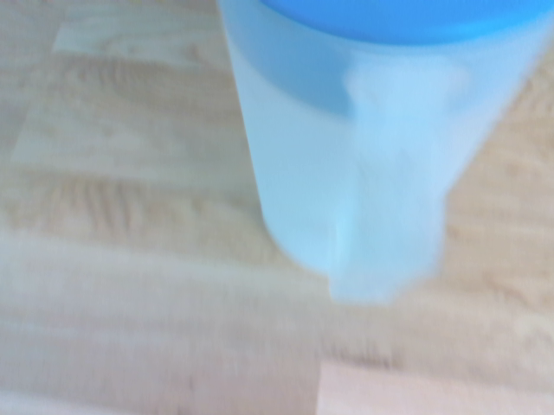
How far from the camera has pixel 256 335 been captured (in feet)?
1.092

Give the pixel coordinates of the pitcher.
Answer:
(364, 147)

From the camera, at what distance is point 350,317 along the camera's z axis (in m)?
0.337

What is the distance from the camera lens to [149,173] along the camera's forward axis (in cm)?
37.4

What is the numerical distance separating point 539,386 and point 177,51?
0.343 meters

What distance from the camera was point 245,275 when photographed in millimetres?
347

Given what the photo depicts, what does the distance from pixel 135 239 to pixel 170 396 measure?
0.343 ft

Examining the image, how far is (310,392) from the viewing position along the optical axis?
32.0 centimetres

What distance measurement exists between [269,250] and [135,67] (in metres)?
0.180

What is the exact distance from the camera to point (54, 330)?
1.096 feet

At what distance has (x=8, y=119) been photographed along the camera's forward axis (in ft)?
1.278

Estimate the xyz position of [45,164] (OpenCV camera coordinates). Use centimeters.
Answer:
(-16.5, -2.7, 37.7)

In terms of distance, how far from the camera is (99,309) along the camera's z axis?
339mm

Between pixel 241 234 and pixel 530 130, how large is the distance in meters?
0.223

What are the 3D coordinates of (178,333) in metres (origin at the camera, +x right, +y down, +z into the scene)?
(-0.063, 0.083, 0.333)
